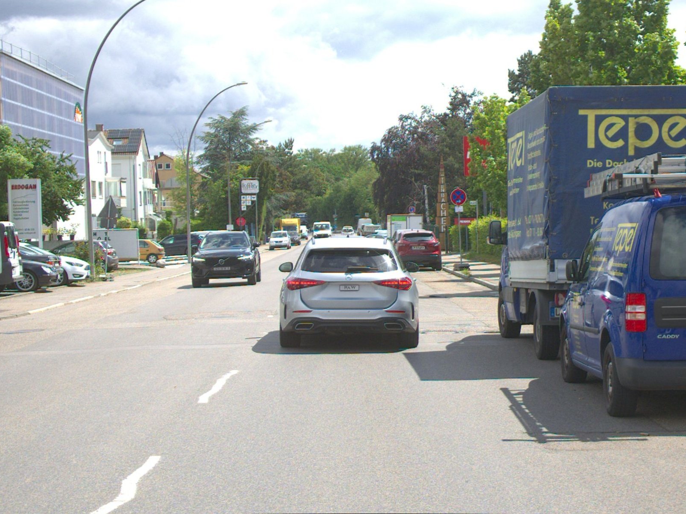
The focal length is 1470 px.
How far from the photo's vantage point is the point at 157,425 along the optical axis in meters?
11.8

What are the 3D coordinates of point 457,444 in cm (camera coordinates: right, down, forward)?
(83, 135, 1063)

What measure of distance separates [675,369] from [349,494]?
3.56m

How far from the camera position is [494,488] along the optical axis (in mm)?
8821

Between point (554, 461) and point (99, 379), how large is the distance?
278 inches

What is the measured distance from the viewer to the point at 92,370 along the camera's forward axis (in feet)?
54.6

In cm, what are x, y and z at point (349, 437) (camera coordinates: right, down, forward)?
(5, 134, 1101)

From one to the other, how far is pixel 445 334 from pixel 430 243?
35.5 meters

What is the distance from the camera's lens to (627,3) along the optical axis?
35.9m

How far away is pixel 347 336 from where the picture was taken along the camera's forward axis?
727 inches

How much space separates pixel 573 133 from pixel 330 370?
369cm

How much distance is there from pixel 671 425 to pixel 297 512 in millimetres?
4458

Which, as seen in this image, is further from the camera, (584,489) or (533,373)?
(533,373)

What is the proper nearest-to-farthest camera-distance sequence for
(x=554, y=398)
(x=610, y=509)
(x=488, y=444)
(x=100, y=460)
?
(x=610, y=509) → (x=100, y=460) → (x=488, y=444) → (x=554, y=398)

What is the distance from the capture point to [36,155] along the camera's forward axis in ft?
208

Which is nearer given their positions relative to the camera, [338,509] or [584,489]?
[338,509]

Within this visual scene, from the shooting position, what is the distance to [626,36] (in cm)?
3587

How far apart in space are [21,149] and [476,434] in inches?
2167

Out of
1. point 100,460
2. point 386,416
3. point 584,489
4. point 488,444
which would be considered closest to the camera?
point 584,489

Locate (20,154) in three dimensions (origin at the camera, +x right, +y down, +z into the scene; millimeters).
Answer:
(-13742, -4333, 62889)

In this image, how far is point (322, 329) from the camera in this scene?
707 inches

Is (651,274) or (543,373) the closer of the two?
(651,274)

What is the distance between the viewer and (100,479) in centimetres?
915
